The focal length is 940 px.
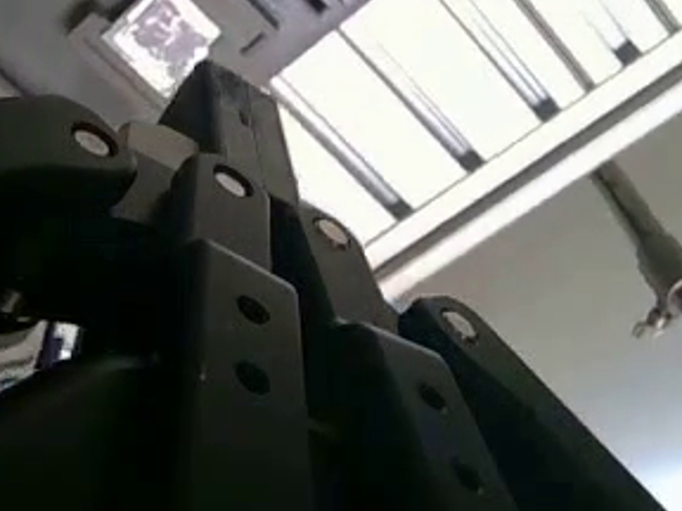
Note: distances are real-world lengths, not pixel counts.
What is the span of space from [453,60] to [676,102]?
0.328 feet

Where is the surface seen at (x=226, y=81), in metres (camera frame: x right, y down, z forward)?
(-0.019, -0.029, 0.153)

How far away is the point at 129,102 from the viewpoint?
382 millimetres

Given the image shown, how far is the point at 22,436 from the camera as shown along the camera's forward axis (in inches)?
2.87

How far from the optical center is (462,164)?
43.4 cm

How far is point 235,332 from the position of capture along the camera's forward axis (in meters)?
0.09

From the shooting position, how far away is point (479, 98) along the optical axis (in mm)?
412

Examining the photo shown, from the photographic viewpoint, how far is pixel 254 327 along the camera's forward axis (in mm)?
89

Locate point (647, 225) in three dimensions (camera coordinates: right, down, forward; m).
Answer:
(0.194, -0.021, 0.640)

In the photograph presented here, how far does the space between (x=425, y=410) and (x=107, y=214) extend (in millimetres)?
42

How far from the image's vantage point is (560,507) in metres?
0.10

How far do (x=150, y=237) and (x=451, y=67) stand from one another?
0.31 metres

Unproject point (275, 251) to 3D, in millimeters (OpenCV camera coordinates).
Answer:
(-9, -1, 121)

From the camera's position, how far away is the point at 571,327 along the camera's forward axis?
982mm

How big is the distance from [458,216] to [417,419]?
368mm

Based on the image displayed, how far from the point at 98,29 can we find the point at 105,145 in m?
0.26

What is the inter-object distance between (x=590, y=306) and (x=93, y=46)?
0.70 metres

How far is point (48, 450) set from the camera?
7.3 centimetres
